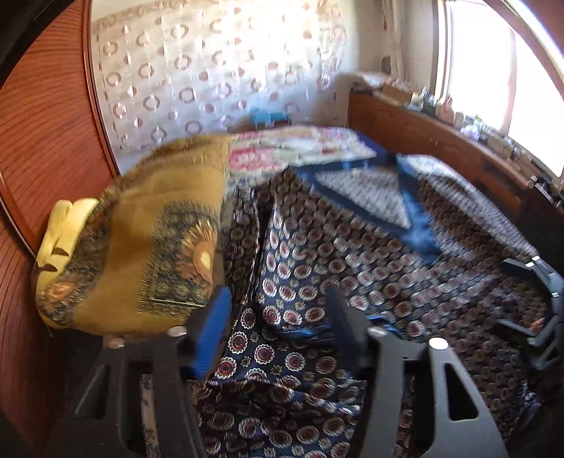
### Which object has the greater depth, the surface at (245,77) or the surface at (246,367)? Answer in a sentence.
Of the surface at (245,77) and the surface at (246,367), the one sitting further away is the surface at (245,77).

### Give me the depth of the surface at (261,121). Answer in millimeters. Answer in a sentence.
In camera coordinates, the surface at (261,121) has a depth of 1691 millimetres.

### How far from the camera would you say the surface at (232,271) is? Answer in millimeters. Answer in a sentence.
In camera coordinates, the surface at (232,271) has a depth of 199 millimetres.

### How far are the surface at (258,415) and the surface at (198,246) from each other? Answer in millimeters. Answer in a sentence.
The direct distance between the surface at (258,415) and the surface at (198,246) works out to 129 millimetres.

